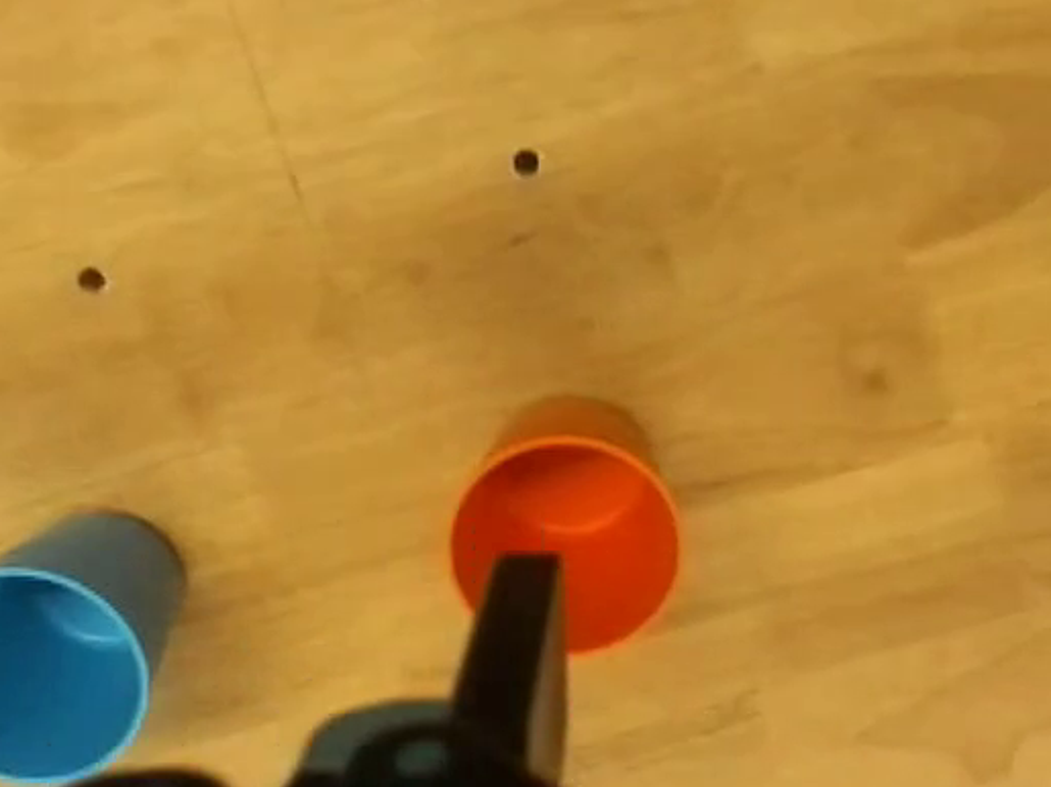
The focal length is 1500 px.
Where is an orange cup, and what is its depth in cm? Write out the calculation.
Location: (564, 494)
Endpoints: (472, 477), (676, 566)
Apparent size = √((676 - 472)² + (566 - 477)²) = 223 px
True size ≈ 8.3 cm
Depth = focal length × true size / apparent size = 1500 × 8.3 / 223 = 55.8 cm
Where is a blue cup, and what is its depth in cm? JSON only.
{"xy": [37, 643], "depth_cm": 55.6}
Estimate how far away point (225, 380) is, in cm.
54.9
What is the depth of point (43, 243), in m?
0.532
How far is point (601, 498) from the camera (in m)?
0.559
